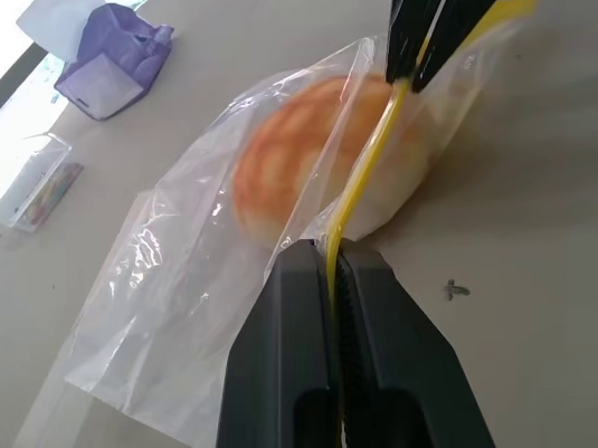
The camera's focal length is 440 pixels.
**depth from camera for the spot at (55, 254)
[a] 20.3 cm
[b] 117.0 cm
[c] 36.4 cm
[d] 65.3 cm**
c

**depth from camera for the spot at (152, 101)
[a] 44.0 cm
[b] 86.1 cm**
a

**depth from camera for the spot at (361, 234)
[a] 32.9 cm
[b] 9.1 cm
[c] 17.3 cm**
c

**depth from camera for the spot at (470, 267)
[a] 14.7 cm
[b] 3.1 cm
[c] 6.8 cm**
a

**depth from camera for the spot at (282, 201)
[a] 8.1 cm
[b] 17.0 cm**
b

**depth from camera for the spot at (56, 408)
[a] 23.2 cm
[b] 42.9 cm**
a

